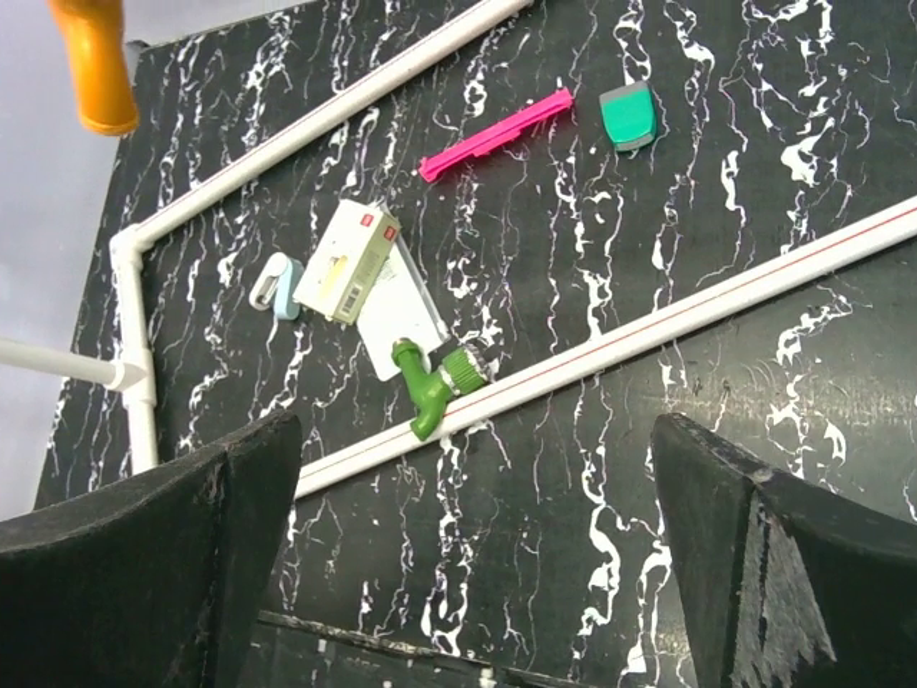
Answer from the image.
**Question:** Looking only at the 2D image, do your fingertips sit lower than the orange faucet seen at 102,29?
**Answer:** Yes

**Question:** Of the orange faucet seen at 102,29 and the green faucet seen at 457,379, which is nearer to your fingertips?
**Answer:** The orange faucet

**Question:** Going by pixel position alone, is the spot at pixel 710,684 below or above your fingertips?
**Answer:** Below

